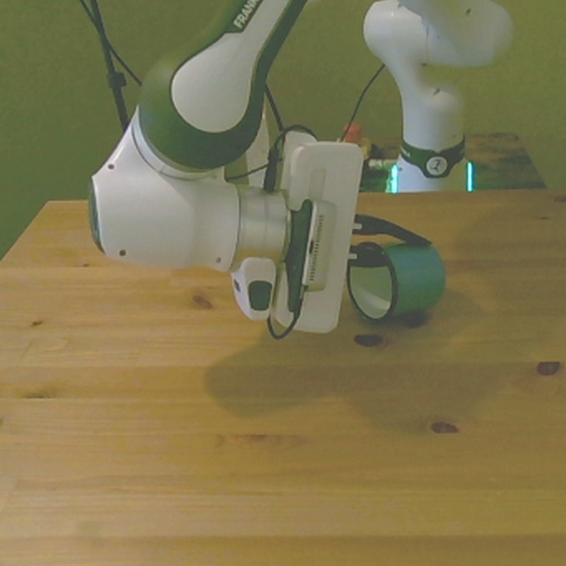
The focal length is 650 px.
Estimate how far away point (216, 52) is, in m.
0.53
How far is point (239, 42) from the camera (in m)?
0.55
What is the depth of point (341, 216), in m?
0.67
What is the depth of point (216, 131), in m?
0.52
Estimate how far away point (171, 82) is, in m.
0.51
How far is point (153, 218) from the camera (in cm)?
57.4
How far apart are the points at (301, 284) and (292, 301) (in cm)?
1.9
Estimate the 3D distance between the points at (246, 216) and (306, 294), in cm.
11.3
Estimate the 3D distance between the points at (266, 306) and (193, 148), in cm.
18.7
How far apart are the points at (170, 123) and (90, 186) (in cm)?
12.0
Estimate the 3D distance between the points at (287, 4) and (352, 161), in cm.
16.4
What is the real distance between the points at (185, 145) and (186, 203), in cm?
8.0
